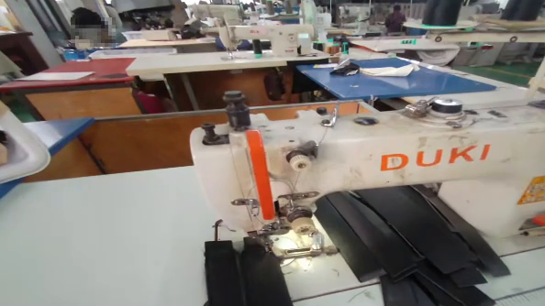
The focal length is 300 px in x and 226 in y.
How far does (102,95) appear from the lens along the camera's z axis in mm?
1669

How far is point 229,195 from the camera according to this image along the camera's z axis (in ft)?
0.819

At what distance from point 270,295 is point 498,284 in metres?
0.251

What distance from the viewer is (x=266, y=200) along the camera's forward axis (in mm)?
214

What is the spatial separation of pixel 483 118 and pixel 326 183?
6.59 inches

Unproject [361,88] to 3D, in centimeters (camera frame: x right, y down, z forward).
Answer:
(40.6, -39.0, 134.2)

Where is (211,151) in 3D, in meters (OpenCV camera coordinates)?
(-0.044, 0.000, 0.234)

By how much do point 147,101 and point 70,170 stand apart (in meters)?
0.841

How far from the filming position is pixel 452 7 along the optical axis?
0.482 metres

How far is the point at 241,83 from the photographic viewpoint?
2.080 meters

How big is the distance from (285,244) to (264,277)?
0.215 ft

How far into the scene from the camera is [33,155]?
0.601 m

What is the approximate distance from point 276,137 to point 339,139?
50 mm

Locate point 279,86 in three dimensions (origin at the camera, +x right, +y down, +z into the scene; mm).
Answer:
(62, -554, 1972)

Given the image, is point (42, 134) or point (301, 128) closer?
point (301, 128)

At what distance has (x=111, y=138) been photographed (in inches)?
43.50

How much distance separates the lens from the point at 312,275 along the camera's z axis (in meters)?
0.318

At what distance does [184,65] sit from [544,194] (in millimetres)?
1826

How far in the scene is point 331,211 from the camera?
1.391 feet
